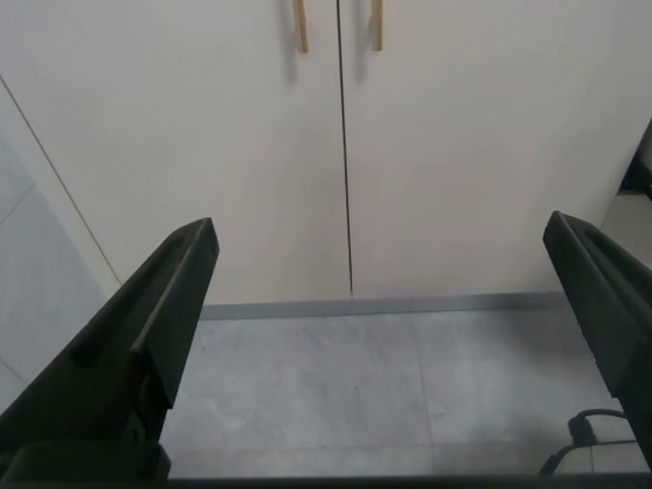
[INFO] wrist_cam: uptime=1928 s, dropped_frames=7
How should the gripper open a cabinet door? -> Grip its handle gently and pull it slowly outward, keeping clear of the door's swing.
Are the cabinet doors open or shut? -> Shut
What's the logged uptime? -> 1928 s
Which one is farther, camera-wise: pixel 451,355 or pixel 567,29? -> Pixel 451,355.
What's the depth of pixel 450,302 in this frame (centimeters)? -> Roughly 92.8 cm.
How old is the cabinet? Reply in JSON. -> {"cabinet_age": null, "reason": "can't tell from the photo"}
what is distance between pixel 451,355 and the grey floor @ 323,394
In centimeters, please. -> Roughly 26.4 cm.
